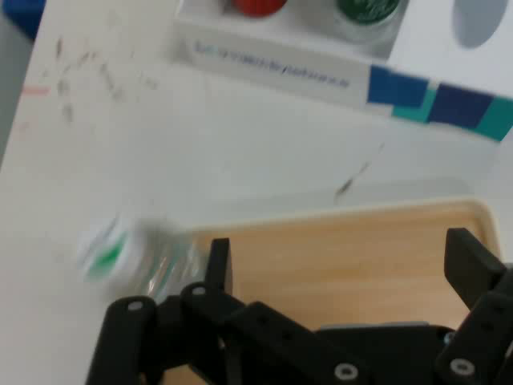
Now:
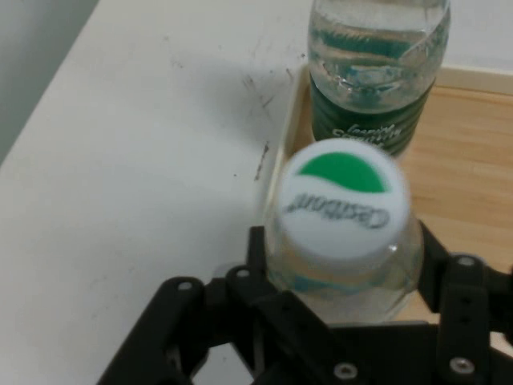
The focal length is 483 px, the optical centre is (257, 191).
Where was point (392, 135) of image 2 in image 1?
hidden
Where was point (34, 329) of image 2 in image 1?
out of view
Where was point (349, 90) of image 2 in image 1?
hidden
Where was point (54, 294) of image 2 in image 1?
out of view
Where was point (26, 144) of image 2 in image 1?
out of view
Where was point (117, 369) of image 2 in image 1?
on the gripper
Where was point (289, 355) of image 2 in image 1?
on the gripper
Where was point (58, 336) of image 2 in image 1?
out of view
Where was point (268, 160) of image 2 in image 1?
hidden
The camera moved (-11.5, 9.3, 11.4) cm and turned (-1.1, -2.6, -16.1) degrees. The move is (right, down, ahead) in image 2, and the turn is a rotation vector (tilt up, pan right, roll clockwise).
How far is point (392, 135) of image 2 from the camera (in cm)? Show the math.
Same point in image 1: hidden, so can't triangulate
Estimated depth ≈ 24.5 cm
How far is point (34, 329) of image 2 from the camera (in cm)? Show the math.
Same point in image 1: out of view, so can't triangulate
Estimated depth ≈ 30.5 cm
